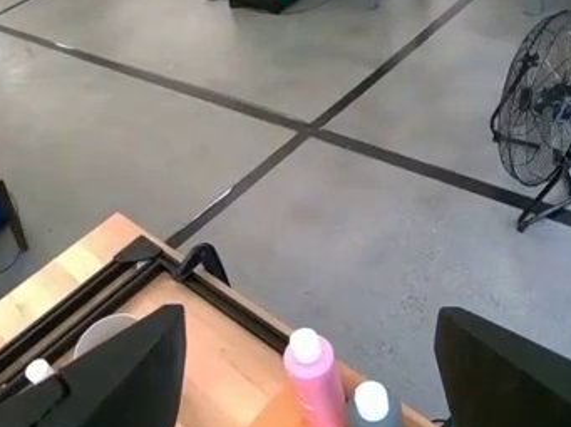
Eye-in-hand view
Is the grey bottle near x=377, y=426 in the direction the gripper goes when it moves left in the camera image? no
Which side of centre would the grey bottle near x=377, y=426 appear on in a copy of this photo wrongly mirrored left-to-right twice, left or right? right
